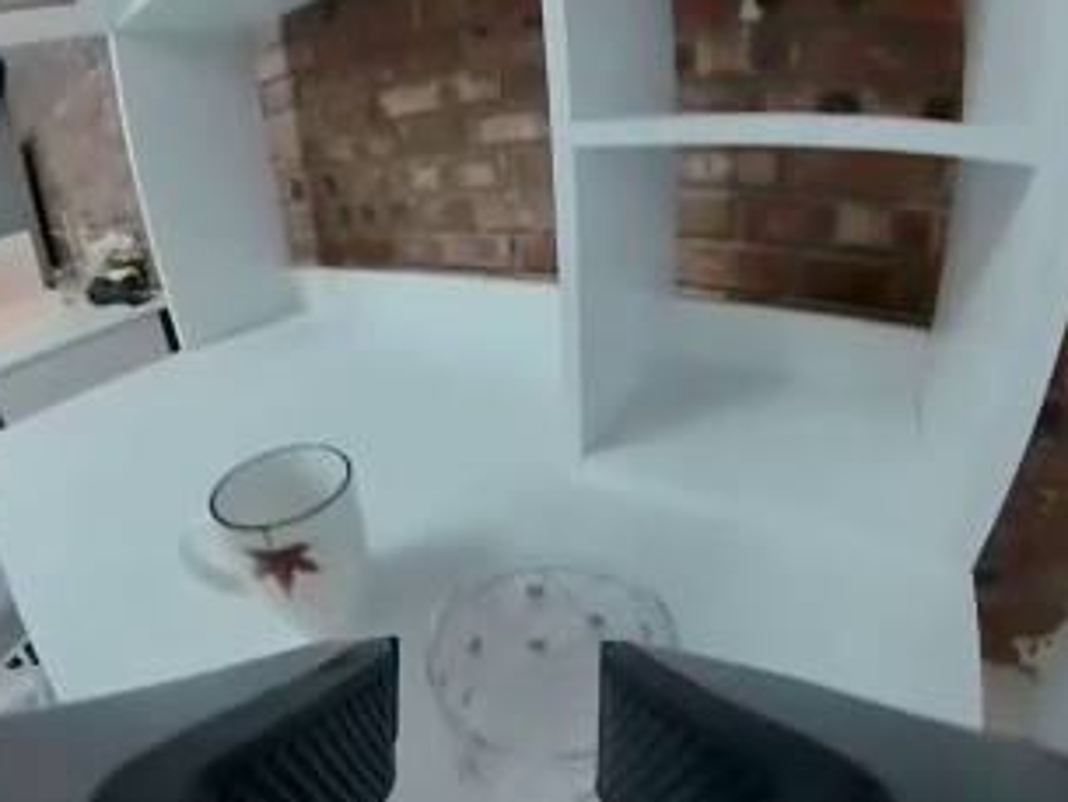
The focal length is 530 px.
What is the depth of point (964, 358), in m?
0.298
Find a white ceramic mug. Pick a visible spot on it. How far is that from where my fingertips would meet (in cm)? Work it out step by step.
Where the fingertips would meet: at (472, 638), depth ≈ 10.7 cm
White ceramic mug: at (285, 541), depth ≈ 24.0 cm
Forward = object depth - fingertip depth = 24.0 - 10.7 = 13.3 cm
Right of the fingertips ≈ -9.9 cm
Down from the fingertips ≈ 2.1 cm
Distance = √(forward² + right² + down²) = √(13.3² + (-9.9)² + 2.1²) = 16.7 cm
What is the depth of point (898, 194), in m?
0.449
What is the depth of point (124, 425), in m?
0.571
